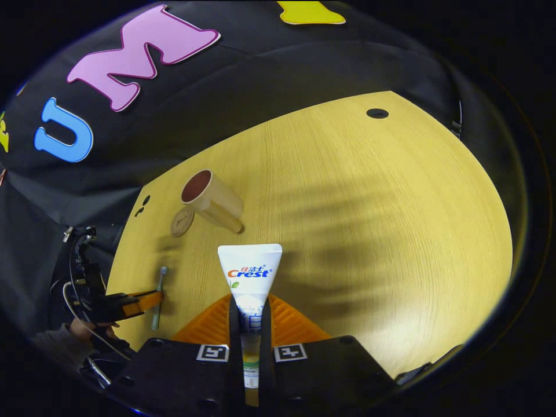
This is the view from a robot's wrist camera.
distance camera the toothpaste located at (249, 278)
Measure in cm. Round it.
12
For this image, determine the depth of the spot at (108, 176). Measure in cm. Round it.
53
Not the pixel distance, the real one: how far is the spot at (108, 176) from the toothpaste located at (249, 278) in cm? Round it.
83
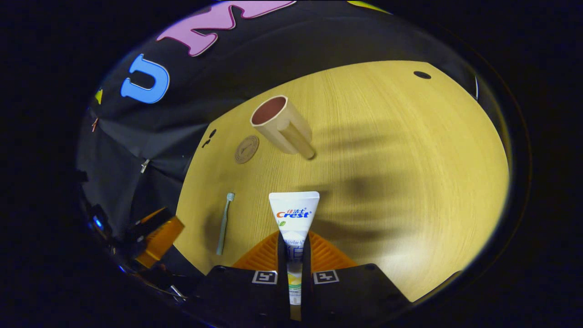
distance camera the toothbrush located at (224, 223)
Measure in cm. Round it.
30
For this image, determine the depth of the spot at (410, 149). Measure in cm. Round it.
17
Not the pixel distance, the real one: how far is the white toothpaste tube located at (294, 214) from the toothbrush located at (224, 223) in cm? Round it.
26
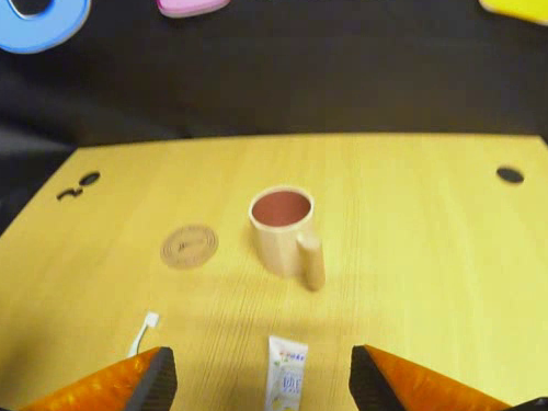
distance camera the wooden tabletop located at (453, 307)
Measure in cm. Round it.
36
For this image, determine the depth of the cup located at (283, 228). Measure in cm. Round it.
39
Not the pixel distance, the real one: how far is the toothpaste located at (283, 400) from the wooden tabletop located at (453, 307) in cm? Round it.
23
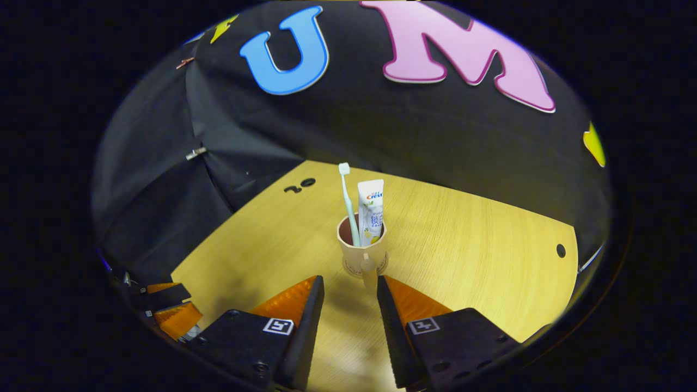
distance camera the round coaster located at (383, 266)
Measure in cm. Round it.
30
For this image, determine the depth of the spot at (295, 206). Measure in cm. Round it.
50
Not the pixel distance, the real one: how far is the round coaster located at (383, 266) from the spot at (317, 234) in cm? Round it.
17
